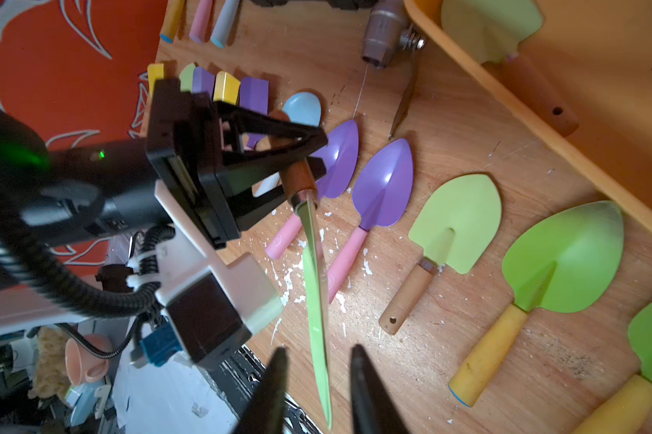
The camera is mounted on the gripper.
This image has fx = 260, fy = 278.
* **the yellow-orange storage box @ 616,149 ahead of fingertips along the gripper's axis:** 15.9 centimeters
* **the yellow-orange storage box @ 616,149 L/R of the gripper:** right
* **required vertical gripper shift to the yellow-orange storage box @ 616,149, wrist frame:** up 3.5 centimeters
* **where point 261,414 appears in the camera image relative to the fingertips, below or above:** below
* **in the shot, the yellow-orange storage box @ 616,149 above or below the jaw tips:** above
